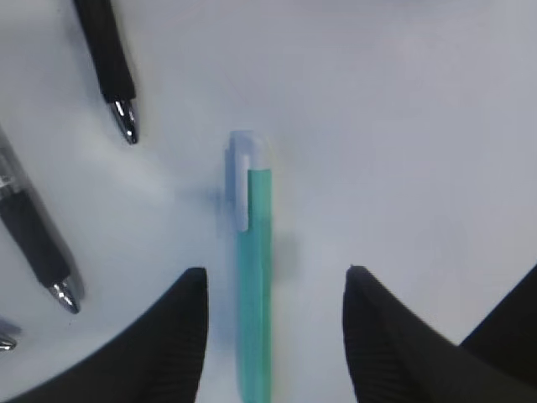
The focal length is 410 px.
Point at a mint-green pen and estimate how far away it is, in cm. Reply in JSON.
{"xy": [252, 175], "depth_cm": 15.0}
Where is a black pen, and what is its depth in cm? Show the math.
Location: (96, 13)
Edges: (96, 74), (127, 65)
Size in the image = sqrt((127 - 96)^2 + (74 - 65)^2) = 32 px
Real size: about 1.1 cm
Distance = focal length * real size / size in the image = 410 * 1.1 / 32 = 14.1 cm
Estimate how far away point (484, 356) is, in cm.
19.1
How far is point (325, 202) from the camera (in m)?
0.17
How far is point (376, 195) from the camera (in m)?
0.17
